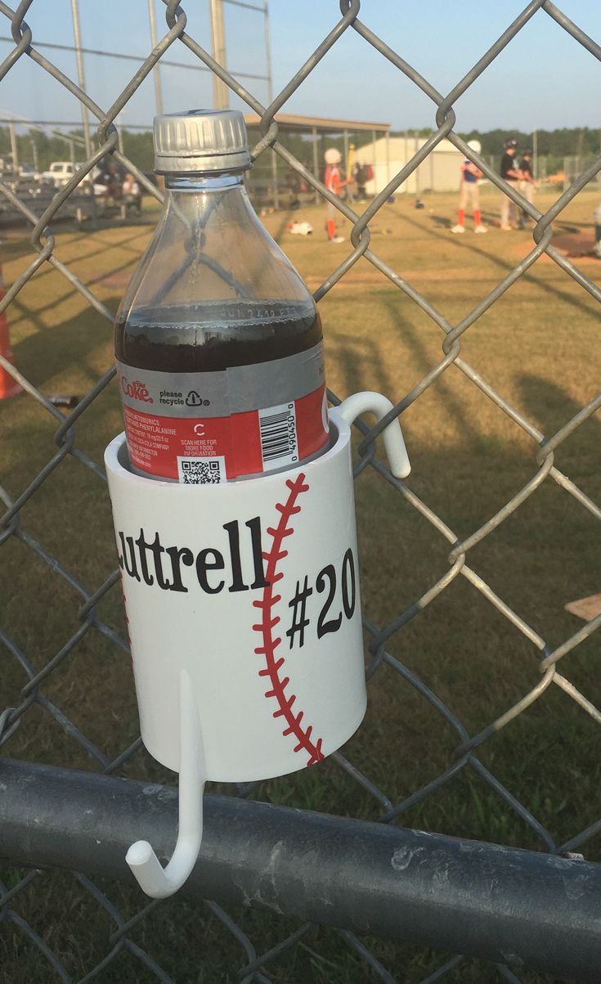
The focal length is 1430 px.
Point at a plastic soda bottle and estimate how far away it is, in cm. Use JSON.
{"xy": [216, 323], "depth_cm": 47.9}
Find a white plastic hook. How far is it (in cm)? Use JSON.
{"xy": [188, 808], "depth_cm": 48.1}
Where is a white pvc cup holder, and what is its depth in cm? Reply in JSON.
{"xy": [242, 621], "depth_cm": 47.4}
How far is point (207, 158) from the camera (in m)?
0.447
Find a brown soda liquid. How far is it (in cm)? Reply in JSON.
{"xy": [216, 335], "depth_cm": 46.4}
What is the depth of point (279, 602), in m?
0.477
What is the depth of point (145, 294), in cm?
49.6
